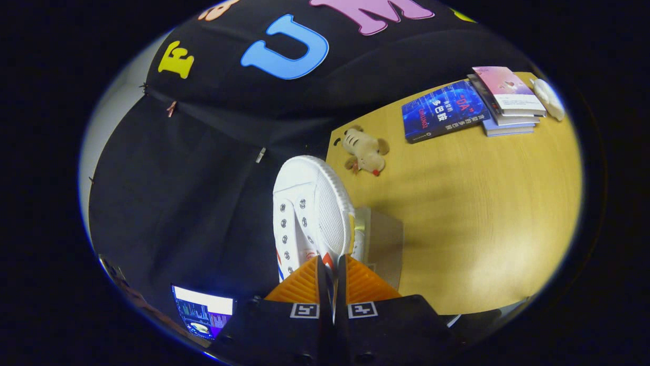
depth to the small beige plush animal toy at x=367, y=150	55.1 cm.
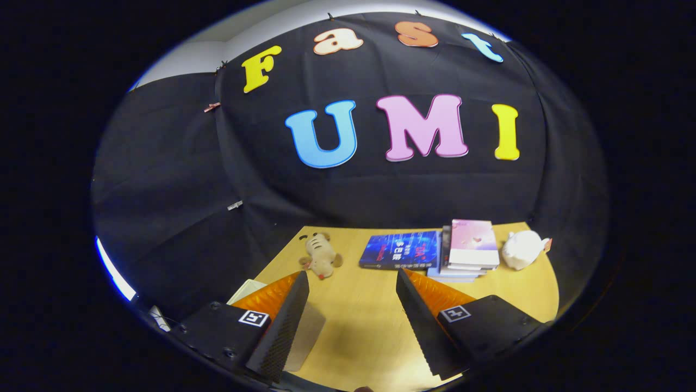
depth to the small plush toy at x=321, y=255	63.4 cm.
